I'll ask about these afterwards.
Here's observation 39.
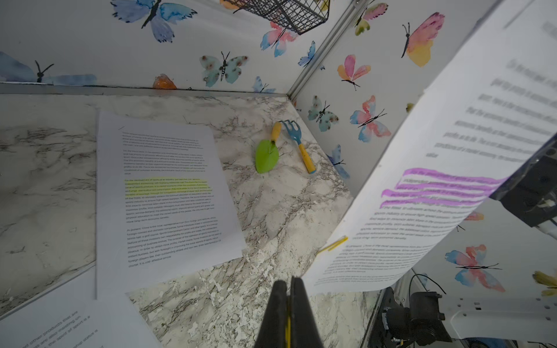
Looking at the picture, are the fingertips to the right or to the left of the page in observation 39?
right
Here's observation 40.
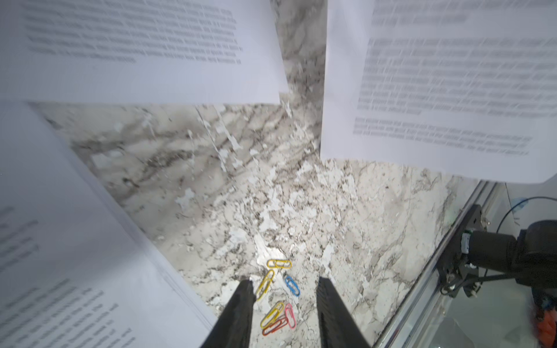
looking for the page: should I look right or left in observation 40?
right
